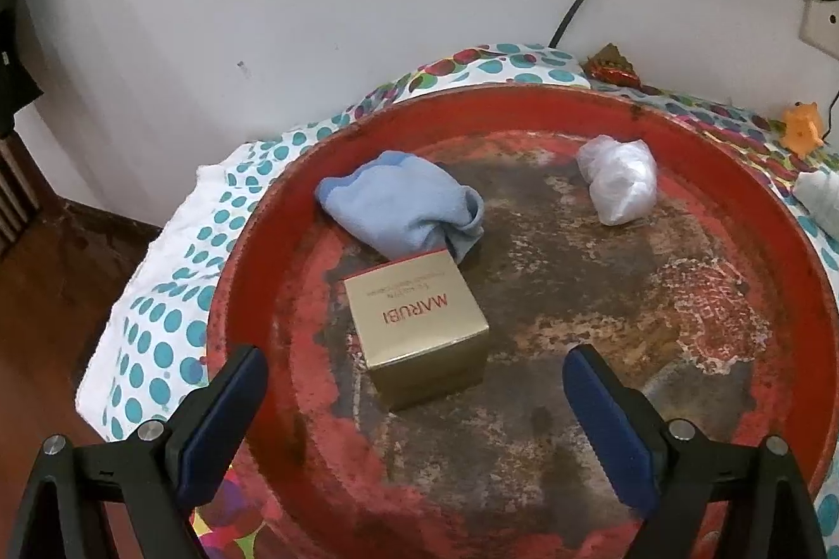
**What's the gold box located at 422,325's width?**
0.043 m

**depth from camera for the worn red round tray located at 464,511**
0.121 m

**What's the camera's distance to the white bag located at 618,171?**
0.194 m

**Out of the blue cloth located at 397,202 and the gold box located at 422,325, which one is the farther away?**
the blue cloth

